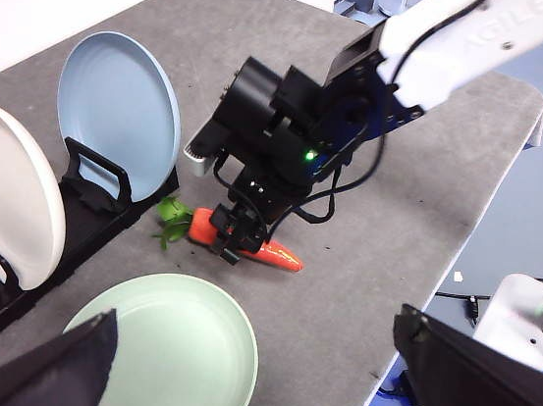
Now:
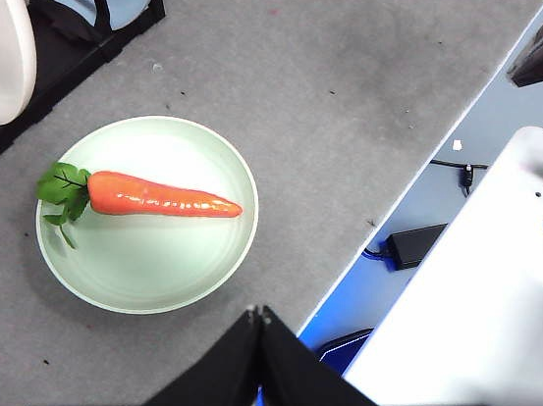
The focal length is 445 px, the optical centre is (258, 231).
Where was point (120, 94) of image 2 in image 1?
[136, 256]
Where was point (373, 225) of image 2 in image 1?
[377, 376]
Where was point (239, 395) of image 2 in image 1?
on the gripper
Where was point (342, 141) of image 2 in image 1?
[340, 293]
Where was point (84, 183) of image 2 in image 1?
hidden
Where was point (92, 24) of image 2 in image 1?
[116, 197]
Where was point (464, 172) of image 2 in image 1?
[469, 303]
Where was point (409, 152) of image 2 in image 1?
[404, 302]
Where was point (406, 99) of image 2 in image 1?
[395, 252]
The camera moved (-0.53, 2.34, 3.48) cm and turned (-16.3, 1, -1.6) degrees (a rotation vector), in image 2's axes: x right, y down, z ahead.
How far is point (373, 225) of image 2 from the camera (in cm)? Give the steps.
Match in image 1: (377, 376)
Lens distortion: small
With the camera's turn undone = (377, 376) rotated by (16.3, -1, 1.6) degrees = (361, 247)
Disparity in y = 247 - 225 = 22 px
Pixels from centre = 247 - 231 = 16 px
Depth = (focal length × move down - pixels from centre × move ahead) / disparity = (445 × 2.34 - 16 × 3.48) / 22 = (1041.3 - 55.68) / 22 = 985.62 / 22 = 44.8 cm
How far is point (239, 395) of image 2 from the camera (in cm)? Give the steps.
Match in image 1: it moves with the camera, so can't triangulate
Depth ≈ 9.1 cm
